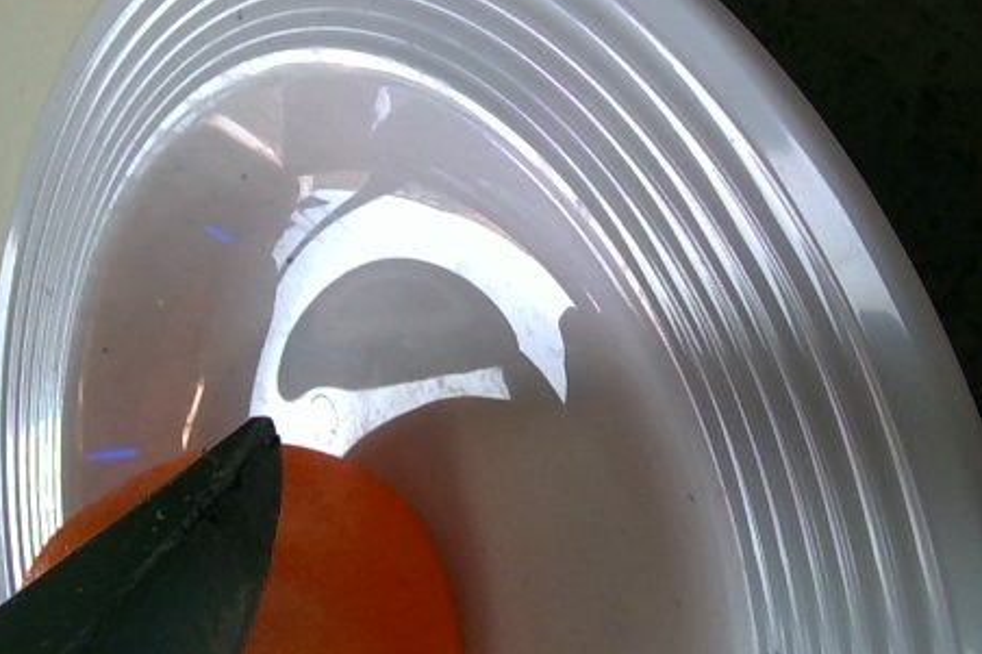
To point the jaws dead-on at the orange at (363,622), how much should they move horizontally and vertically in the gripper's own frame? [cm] Left 3.8 cm, then down 3.9 cm
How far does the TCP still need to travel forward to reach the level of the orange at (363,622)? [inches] About 0.2 in
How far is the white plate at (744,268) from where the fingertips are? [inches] About 1.1 in
